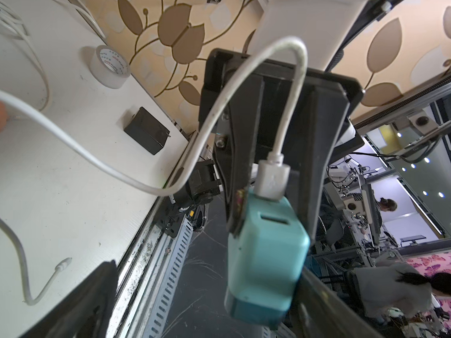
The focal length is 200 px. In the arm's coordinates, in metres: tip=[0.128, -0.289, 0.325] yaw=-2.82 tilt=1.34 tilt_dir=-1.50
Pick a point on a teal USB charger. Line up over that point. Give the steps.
Teal USB charger: at (265, 259)
Spot straight below the gripper: (201, 271)
Gap right in the image ≈ 0.003 m
Gap up in the image ≈ -0.002 m
Image right, in the arm's axes = (cos(yaw), sin(yaw)) = (cos(-2.82), sin(-2.82)) = (-0.949, -0.316)
Image up, in the arm's axes = (-sin(yaw), cos(yaw)) = (0.316, -0.949)
Move = gap right × image right + gap up × image up = 0.003 × (-0.949, -0.316) + (-0.002) × (0.316, -0.949) = (-0.003, 0.001) m
Target = tip + move = (0.128, -0.289) + (-0.003, 0.001) = (0.125, -0.288) m
Length of the move = √((-0.003)² + 0.001²) = 0.003 m
Lined up already (within 0.02 m)? 0.003 < 0.02, so yes
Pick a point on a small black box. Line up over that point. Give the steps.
Small black box: at (146, 130)
Spot straight below the gripper: (201, 271)
Gap right in the image ≈ 0.057 m, ignoring height (the point only appears left of the landing spot because of the viewpoint)
Gap up in the image ≈ 0.368 m
Image right, in the arm's axes = (cos(yaw), sin(yaw)) = (cos(-2.82), sin(-2.82)) = (-0.949, -0.316)
Image up, in the arm's axes = (-sin(yaw), cos(yaw)) = (0.316, -0.949)
Move = gap right × image right + gap up × image up = 0.057 × (-0.949, -0.316) + 0.368 × (0.316, -0.949) = (0.062, -0.367) m
Target = tip + move = (0.128, -0.289) + (0.062, -0.367) = (0.190, -0.656) m
Length of the move = √(0.062² + (-0.367)²) = 0.372 m
Lined up already (within 0.02 m)? 0.372 ≥ 0.02, so no
